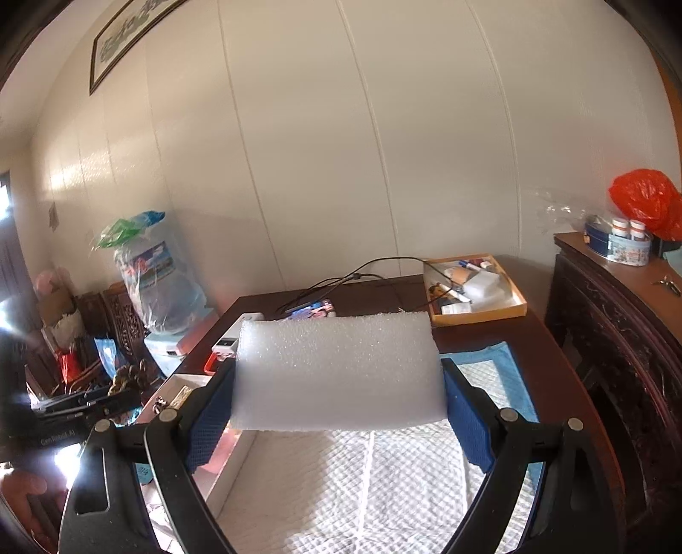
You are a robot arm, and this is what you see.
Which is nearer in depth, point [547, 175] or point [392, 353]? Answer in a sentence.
Comparing point [547, 175] and point [392, 353], the smaller distance from the camera belongs to point [392, 353].

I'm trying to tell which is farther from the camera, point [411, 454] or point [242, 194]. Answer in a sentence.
From the camera's viewpoint, the farther of point [411, 454] and point [242, 194] is point [242, 194].

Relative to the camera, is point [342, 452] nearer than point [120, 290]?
yep

